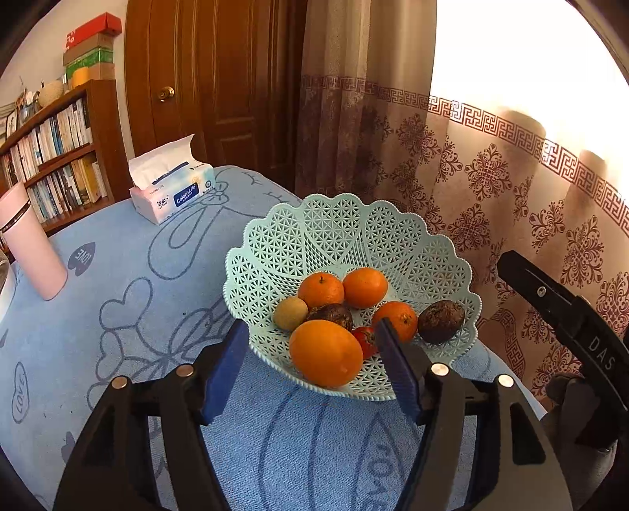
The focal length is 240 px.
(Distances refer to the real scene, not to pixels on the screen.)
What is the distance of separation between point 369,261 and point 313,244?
6.5 cm

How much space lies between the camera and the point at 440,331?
0.158 meters

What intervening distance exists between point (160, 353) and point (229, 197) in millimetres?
261

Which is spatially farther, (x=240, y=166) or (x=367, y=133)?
(x=240, y=166)

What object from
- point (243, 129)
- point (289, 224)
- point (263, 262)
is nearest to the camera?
point (263, 262)

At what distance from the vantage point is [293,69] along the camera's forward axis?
84.1 cm

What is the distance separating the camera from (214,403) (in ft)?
0.214

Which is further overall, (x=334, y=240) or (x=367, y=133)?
(x=367, y=133)

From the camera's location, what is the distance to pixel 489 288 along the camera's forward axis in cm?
40.4

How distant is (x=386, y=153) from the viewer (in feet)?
2.329

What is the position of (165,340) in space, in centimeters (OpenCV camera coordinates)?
(-13.0, 7.3, 17.7)

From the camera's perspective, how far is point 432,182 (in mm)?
561

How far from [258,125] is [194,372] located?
113.5 centimetres

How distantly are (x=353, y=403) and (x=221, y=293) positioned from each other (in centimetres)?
15.6

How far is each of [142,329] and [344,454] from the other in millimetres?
202

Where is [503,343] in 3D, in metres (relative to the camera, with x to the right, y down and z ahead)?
(0.478, 0.211, 0.437)

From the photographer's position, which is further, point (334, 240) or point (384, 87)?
point (384, 87)

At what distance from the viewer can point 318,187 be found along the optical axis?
86.0 centimetres

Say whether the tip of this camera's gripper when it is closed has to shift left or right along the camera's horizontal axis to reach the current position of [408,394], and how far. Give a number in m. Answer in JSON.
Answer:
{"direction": "right", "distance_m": 0.033}

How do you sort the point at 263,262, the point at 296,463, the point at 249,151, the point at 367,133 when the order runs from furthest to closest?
the point at 249,151
the point at 367,133
the point at 263,262
the point at 296,463

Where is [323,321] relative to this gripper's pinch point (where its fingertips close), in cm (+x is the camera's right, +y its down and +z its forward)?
(0.7, 0.1, 0.5)

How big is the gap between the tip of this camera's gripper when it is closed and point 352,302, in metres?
0.081

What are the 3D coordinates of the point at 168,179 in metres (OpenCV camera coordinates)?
(-0.216, -0.119, 0.304)

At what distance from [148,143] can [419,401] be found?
1228 millimetres

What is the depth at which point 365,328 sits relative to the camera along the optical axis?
176 mm

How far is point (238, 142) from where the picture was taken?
0.993 meters

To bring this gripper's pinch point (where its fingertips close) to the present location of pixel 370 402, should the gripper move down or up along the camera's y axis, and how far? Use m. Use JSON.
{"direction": "down", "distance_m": 0.073}
